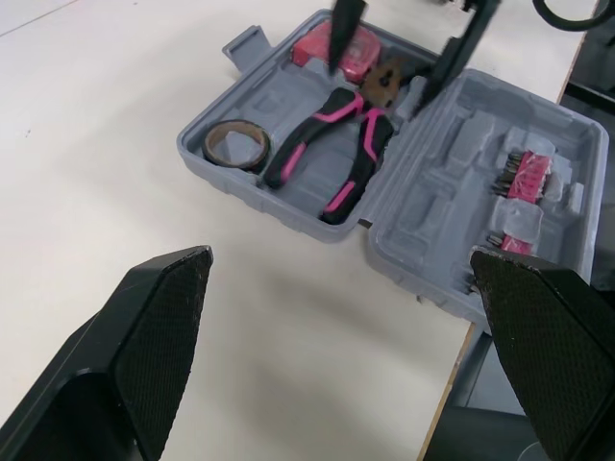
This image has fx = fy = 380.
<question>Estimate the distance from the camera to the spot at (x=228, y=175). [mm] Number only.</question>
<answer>217</answer>
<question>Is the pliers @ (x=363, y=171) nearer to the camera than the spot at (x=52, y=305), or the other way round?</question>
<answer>spot at (x=52, y=305)</answer>
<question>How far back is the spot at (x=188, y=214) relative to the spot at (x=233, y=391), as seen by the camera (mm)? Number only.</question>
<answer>47</answer>
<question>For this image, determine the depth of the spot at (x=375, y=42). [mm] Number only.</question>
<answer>306</answer>
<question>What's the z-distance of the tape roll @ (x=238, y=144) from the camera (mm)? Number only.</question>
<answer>242</answer>
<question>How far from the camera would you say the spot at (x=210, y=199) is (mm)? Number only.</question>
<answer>224</answer>
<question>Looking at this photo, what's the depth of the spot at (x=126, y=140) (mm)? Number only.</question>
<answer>241</answer>
